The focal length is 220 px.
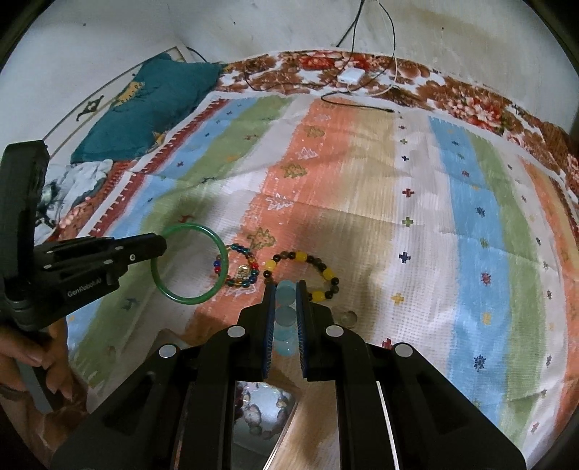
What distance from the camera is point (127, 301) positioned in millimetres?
252

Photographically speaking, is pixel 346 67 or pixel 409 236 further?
pixel 346 67

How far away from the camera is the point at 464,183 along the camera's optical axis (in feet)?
1.006

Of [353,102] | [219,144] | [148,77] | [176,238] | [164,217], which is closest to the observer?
[176,238]

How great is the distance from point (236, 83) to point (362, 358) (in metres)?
0.887

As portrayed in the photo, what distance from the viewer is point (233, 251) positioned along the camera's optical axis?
0.295 m

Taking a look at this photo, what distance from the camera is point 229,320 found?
0.239m

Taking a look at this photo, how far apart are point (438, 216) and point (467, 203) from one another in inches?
3.15

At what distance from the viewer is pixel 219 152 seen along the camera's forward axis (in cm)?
43.7

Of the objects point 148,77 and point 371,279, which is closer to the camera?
point 371,279

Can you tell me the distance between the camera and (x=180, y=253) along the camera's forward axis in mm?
299

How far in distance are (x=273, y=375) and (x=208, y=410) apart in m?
0.191

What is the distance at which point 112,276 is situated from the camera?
0.104 meters

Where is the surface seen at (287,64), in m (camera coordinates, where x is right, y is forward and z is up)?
(-0.003, 0.688, 0.686)

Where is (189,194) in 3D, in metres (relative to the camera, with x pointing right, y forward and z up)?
(-0.174, 0.361, 0.075)

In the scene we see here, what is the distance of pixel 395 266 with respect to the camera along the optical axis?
25.2cm

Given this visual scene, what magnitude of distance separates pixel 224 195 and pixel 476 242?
41.0cm

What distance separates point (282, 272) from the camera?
0.881 ft

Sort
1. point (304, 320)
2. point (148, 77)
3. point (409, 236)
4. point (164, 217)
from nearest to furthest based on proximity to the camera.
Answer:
point (304, 320) → point (409, 236) → point (164, 217) → point (148, 77)

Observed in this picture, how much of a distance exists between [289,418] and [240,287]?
165 millimetres

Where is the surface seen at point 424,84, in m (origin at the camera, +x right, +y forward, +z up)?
(0.463, 0.517, 0.518)

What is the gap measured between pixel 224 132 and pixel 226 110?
0.151 metres
